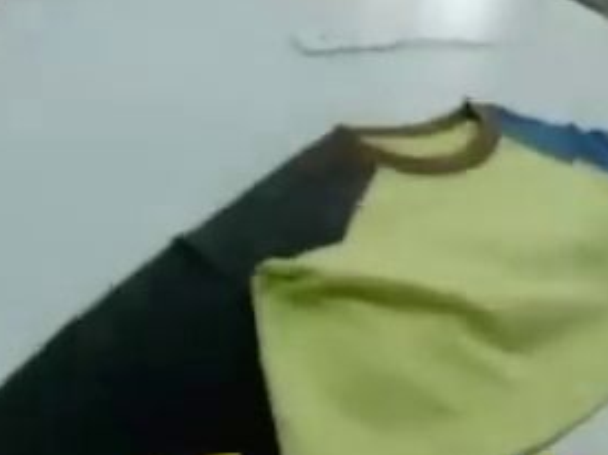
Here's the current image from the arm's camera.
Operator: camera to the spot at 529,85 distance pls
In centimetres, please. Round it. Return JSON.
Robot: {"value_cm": 44}
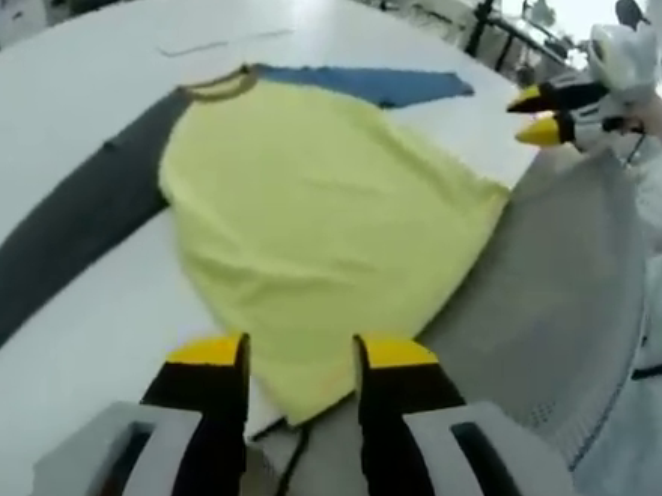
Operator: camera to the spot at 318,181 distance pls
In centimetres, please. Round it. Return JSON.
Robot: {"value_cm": 34}
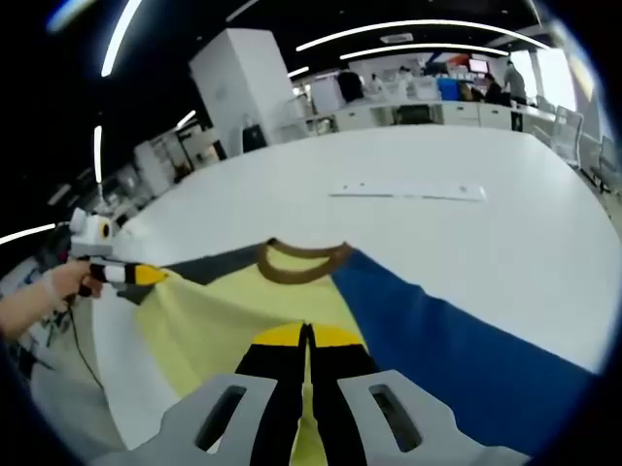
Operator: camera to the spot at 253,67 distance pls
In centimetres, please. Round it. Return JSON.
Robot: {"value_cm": 211}
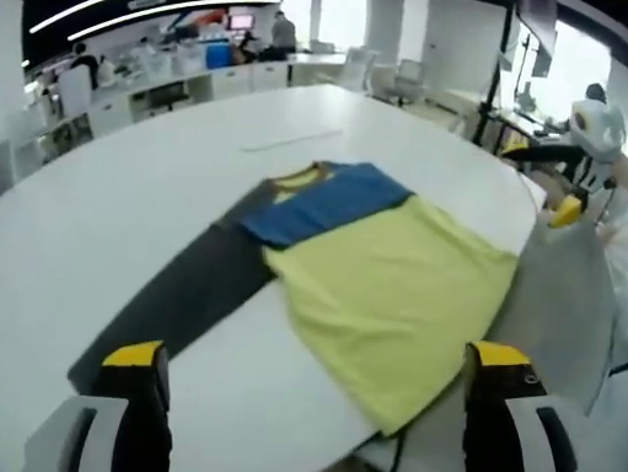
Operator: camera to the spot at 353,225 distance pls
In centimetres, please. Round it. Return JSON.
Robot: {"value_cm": 41}
